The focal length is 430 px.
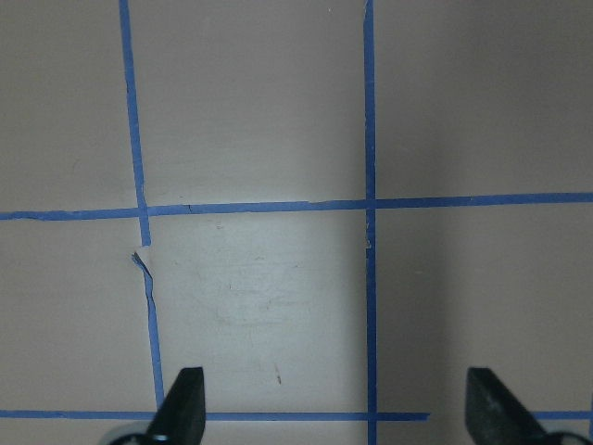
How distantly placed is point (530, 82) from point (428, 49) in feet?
0.341

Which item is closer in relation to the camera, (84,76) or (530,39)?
(530,39)

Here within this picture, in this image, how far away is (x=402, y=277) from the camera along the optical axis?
453 mm

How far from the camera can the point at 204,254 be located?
18.19 inches

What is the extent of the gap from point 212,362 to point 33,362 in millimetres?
211

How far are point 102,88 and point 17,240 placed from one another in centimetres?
19.5

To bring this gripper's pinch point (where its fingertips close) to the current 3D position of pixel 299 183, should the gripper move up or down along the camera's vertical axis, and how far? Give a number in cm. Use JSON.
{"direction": "up", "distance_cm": 9.8}

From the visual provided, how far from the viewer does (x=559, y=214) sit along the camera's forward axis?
433 mm

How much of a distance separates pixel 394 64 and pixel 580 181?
0.220 meters

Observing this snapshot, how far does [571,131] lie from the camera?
16.54 inches

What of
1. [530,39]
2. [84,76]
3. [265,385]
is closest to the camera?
[530,39]

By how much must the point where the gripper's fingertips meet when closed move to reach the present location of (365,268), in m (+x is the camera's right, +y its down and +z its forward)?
(0.057, -0.009, 0.293)

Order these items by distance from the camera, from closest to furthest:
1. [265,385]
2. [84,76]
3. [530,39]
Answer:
[530,39], [84,76], [265,385]

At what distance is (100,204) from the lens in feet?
1.509

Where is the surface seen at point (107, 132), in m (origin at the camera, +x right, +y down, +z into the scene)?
(-0.202, -0.094, 0.447)

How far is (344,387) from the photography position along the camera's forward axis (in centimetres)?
47.7

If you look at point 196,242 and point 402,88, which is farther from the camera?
point 196,242

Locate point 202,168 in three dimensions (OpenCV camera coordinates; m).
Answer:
(-0.102, -0.056, 0.447)

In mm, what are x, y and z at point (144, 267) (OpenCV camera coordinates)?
(-171, 50, 468)

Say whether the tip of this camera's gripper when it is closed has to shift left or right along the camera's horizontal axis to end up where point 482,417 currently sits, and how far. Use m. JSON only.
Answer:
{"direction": "right", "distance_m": 0.044}

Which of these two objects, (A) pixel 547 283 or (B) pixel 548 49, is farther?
(A) pixel 547 283

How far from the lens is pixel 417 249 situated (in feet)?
1.468

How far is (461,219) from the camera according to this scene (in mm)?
440

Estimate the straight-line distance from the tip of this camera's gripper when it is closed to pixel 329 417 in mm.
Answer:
362

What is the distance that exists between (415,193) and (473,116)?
0.307 ft

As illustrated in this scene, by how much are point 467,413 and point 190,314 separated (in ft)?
1.233

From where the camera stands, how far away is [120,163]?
45.2 centimetres
